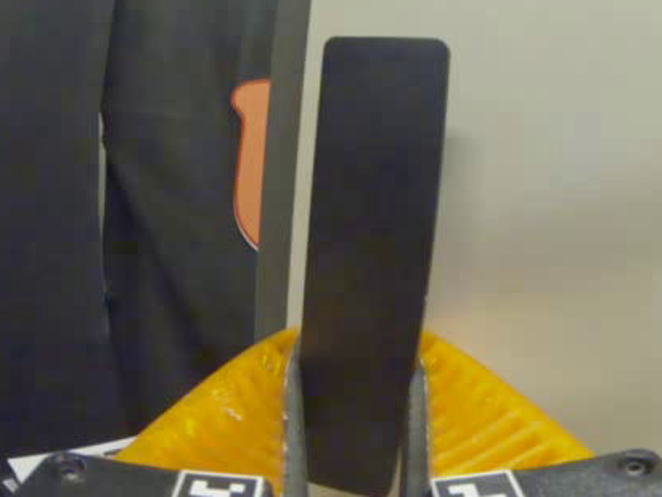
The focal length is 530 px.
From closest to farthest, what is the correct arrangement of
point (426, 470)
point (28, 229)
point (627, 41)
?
1. point (426, 470)
2. point (627, 41)
3. point (28, 229)

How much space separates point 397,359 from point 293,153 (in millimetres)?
95

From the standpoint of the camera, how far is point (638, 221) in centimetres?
13.4

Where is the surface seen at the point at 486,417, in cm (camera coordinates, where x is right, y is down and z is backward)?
(3.3, 4.4, -10.5)

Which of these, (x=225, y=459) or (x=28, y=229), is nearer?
(x=225, y=459)

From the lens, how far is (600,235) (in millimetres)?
141

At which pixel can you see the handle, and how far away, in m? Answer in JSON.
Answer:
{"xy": [371, 224], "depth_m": 0.129}

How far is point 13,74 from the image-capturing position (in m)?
0.61

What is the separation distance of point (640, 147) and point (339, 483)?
0.14m

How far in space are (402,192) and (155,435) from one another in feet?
0.28

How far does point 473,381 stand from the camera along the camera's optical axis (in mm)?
121

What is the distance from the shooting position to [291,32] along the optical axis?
17.8cm

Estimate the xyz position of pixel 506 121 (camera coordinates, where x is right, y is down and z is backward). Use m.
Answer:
(0.055, -0.043, -0.147)

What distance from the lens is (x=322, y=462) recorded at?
141 mm

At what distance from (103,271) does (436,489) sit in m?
0.82

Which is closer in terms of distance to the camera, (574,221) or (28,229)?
(574,221)

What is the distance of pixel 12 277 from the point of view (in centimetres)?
67.1

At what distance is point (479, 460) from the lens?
0.297ft
